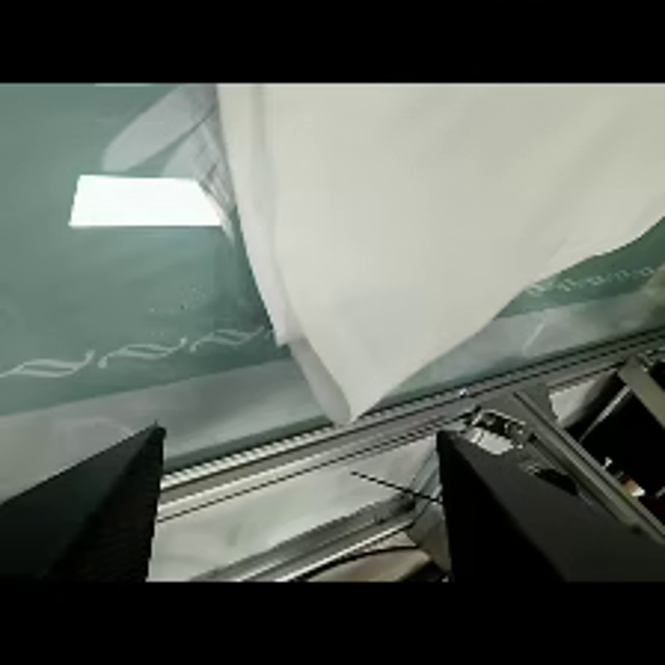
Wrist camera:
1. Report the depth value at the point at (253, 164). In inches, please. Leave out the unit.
8.9
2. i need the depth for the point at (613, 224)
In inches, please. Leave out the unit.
16.6
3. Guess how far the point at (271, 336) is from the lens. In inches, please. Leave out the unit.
11.6
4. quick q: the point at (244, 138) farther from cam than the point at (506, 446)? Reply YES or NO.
NO
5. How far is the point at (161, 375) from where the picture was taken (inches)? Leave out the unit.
10.6
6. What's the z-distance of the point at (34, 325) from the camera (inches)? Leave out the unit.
8.6
